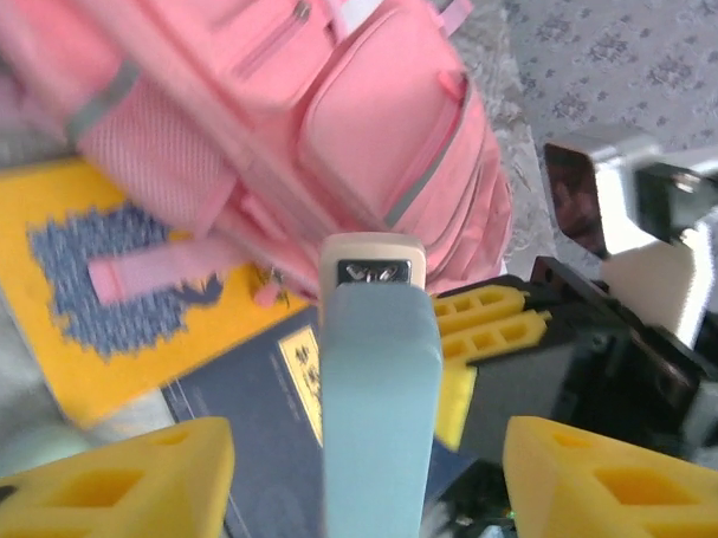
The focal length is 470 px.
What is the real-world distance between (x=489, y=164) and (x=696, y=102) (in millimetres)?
337

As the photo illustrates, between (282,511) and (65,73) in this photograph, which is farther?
(282,511)

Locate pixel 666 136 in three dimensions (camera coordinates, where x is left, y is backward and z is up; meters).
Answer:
(-0.409, -0.608, 0.176)

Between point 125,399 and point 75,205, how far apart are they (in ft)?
0.384

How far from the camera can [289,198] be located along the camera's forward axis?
288 mm

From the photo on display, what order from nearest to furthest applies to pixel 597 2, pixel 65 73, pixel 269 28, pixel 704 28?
pixel 65 73, pixel 269 28, pixel 704 28, pixel 597 2

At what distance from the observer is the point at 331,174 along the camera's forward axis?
304mm

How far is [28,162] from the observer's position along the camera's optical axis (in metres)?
0.265

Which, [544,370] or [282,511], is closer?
[544,370]

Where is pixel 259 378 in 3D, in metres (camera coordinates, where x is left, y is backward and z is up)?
(0.073, -0.339, -0.080)

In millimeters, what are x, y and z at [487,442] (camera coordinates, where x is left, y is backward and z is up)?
(-47, -169, -64)

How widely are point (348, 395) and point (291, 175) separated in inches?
7.86

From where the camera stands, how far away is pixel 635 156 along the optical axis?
0.476ft

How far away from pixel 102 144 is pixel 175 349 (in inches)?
5.18

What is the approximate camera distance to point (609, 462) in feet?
0.231

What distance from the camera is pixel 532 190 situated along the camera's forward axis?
65.0cm

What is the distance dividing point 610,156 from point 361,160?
0.653ft

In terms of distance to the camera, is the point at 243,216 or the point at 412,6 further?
the point at 412,6

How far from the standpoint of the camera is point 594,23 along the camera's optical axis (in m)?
0.635

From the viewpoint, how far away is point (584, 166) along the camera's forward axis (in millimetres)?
154

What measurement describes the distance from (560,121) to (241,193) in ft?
1.939

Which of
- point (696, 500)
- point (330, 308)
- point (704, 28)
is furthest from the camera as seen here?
point (704, 28)

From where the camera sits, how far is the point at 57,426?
240 millimetres
